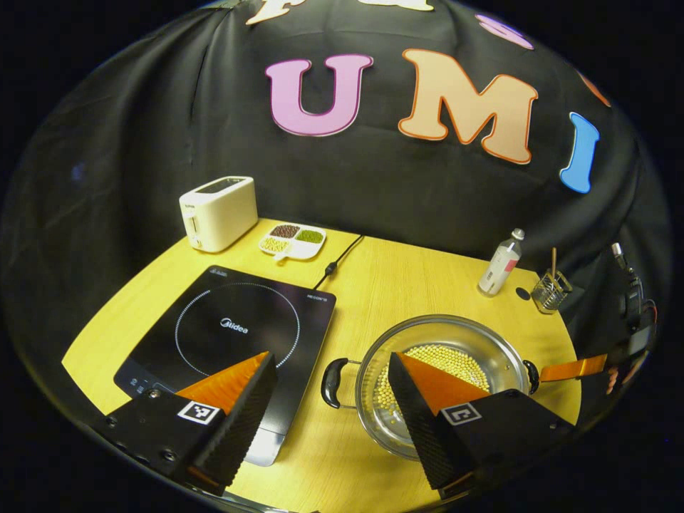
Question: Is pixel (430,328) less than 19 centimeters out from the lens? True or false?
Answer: false

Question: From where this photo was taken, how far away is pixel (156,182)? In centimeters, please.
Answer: 54.7 centimeters

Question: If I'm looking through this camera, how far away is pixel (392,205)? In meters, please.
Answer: 0.593 meters

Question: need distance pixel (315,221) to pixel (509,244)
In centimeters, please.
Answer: 53.7 centimeters

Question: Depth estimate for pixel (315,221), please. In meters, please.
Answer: 0.683 meters

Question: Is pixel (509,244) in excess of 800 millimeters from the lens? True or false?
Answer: false

